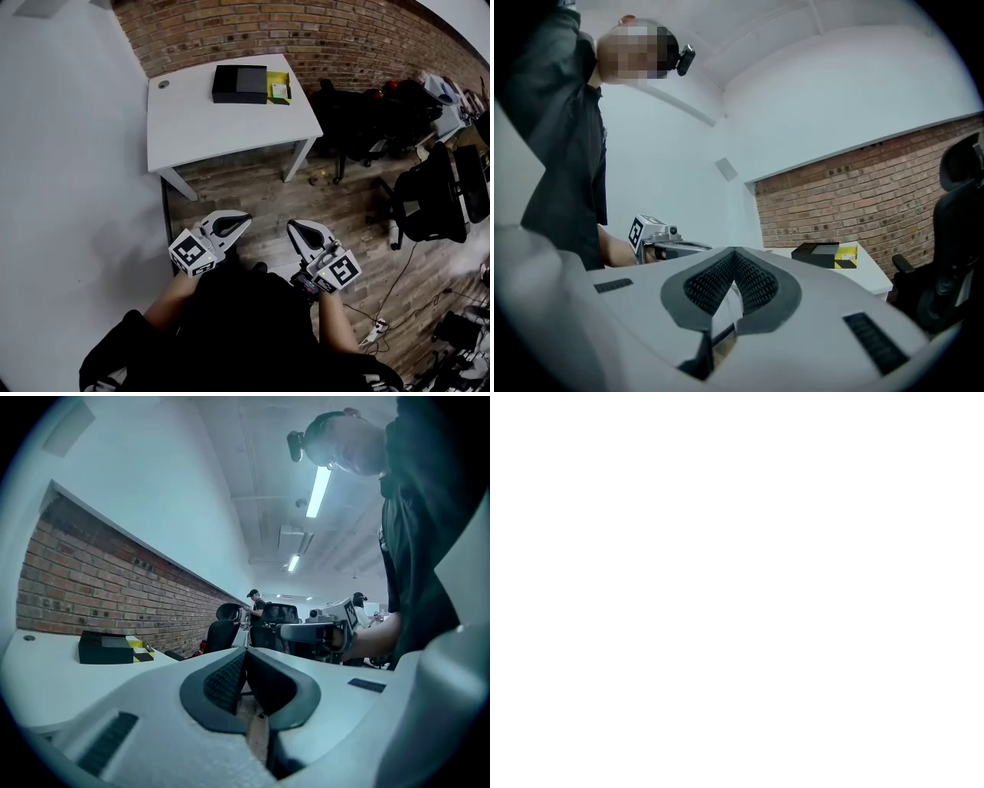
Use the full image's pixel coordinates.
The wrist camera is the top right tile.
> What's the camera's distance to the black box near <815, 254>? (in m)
0.52 m.
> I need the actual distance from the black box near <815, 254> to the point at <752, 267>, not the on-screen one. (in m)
About 0.66 m apart.
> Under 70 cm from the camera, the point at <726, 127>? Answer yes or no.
no
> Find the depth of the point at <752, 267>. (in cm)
Its depth is about 8 cm.
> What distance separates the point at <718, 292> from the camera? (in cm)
About 8 cm.
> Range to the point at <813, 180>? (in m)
Somewhere near 0.87 m.
